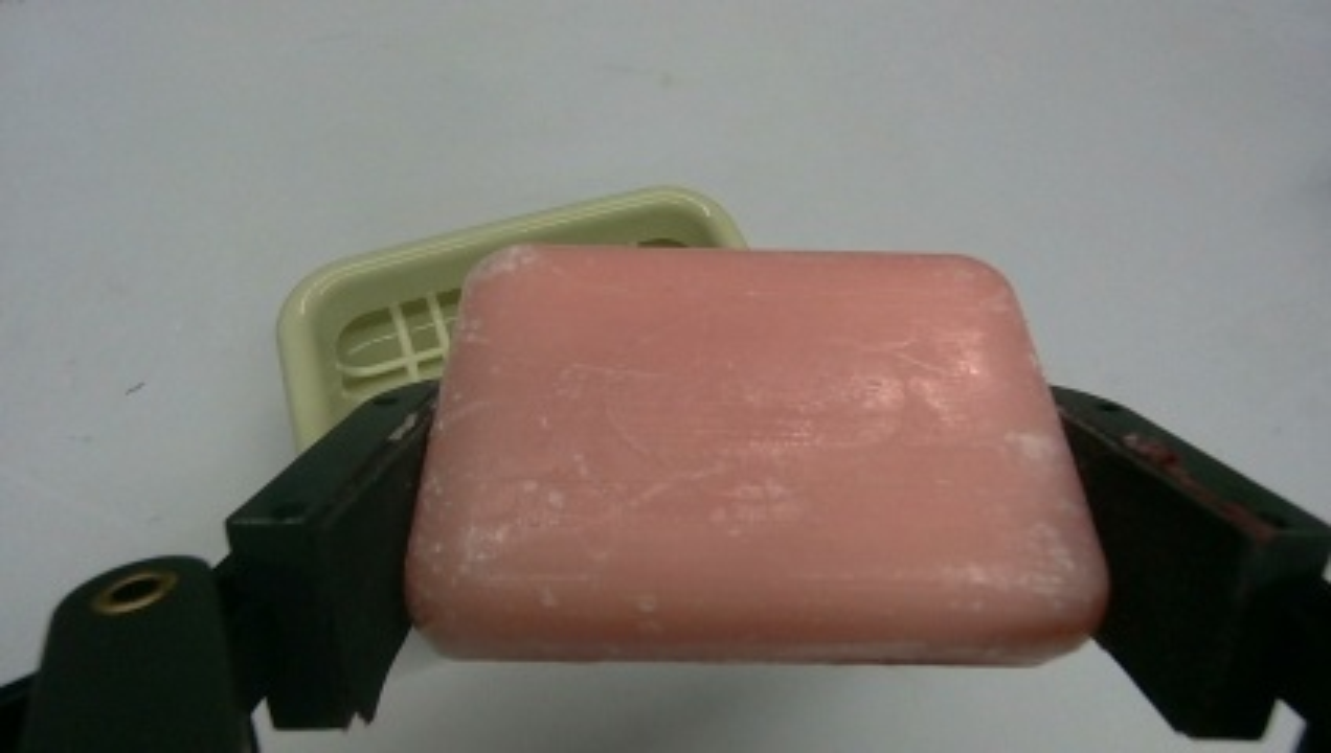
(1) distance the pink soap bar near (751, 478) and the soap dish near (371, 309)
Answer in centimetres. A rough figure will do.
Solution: 14 centimetres.
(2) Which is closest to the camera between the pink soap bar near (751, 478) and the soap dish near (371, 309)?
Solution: The pink soap bar.
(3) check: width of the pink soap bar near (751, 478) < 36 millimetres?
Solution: No.
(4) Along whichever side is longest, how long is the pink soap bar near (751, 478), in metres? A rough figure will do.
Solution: 0.07 metres.
